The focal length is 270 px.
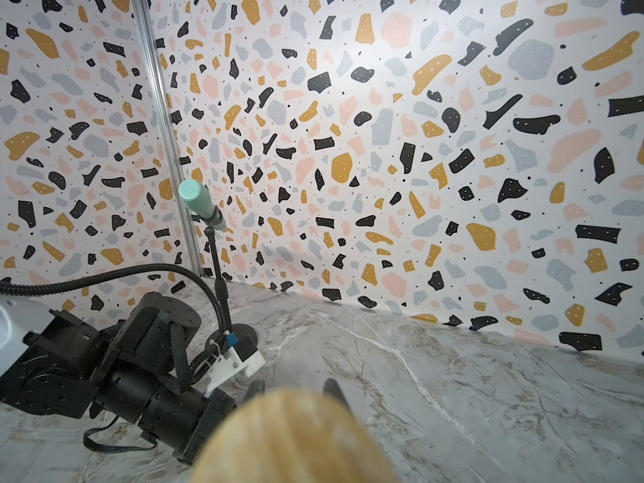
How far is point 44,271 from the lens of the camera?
0.59 m

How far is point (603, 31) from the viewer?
0.43 meters

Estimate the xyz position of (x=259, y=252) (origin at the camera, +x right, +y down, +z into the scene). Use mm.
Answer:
(-203, 32, 838)

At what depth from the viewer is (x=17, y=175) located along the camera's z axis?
1.765 feet

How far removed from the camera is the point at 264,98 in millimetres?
682

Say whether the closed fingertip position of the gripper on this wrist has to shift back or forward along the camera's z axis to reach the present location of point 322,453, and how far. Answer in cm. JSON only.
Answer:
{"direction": "back", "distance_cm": 3.2}

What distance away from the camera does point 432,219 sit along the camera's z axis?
0.61m

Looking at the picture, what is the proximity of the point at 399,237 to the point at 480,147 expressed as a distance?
0.22 meters

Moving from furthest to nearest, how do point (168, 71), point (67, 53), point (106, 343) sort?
point (168, 71) → point (67, 53) → point (106, 343)

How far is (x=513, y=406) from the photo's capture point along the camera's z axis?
1.430 ft

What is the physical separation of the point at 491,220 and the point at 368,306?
33.1cm

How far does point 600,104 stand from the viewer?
0.46 m

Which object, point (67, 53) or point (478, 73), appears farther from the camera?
point (67, 53)

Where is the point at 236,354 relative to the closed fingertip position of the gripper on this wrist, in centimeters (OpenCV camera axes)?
(-10.7, 9.2, 26.1)

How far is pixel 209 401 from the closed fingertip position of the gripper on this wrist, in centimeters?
25.7

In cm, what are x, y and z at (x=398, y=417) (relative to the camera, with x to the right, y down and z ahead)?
(11.2, 24.5, 42.2)

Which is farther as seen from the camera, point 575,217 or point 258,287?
point 258,287

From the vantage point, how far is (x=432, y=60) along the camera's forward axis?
0.53m

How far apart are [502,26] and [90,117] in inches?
36.43

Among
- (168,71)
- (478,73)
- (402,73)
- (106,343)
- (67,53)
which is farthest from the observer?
(168,71)

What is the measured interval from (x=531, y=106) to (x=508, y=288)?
311 millimetres

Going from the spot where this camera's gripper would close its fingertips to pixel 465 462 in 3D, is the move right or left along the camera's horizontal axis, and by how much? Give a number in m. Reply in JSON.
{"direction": "right", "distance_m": 0.187}

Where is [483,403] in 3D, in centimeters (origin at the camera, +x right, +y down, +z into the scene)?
(24.1, 22.9, 44.0)

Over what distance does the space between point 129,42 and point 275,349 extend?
0.89 m

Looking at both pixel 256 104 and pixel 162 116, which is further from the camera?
pixel 162 116

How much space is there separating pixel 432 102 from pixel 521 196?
8.96 inches

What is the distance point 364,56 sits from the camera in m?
0.57
